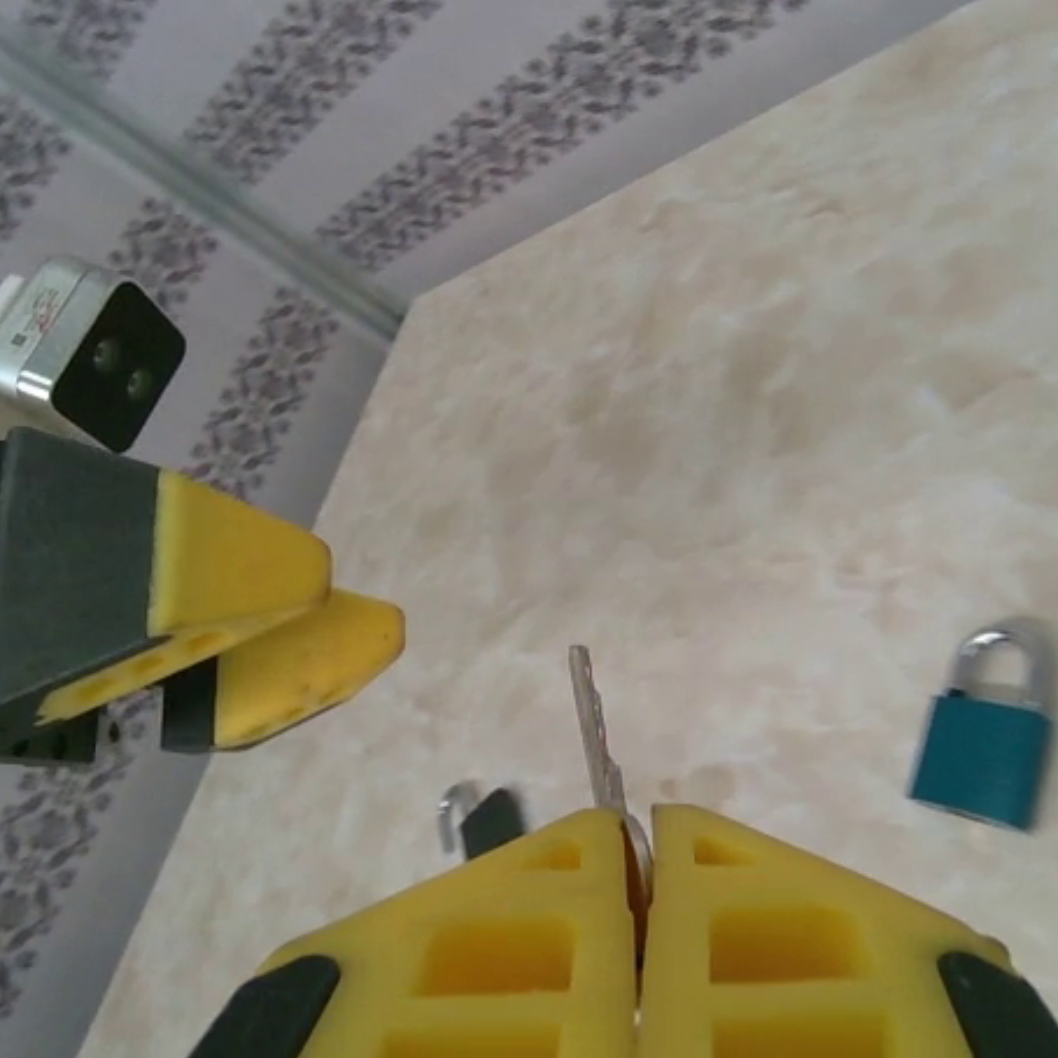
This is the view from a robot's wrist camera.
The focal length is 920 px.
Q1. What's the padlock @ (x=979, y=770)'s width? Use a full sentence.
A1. The span of the padlock @ (x=979, y=770) from edge to edge is 3.6cm.

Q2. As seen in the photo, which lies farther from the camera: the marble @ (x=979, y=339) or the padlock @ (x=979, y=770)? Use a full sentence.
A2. Of the pair the marble @ (x=979, y=339) and the padlock @ (x=979, y=770), the one farther out is the marble.

